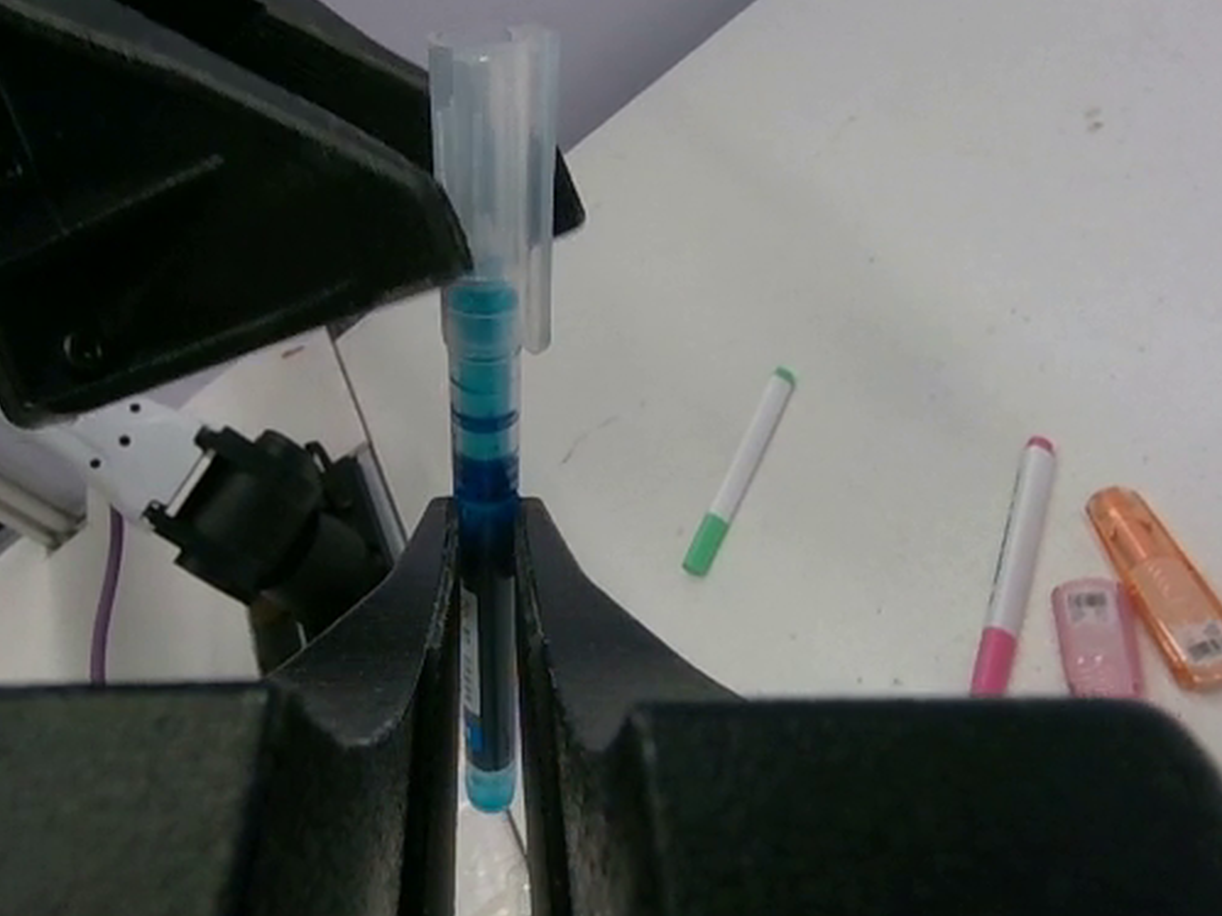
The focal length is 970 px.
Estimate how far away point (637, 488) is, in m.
0.540
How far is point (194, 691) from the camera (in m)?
0.034
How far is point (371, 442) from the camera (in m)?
0.692
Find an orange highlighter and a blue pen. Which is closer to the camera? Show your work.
Orange highlighter: at (1198, 635), depth ≈ 34.7 cm
Blue pen: at (491, 82), depth ≈ 10.1 cm
Depths: 10.1 < 34.7
Answer: blue pen
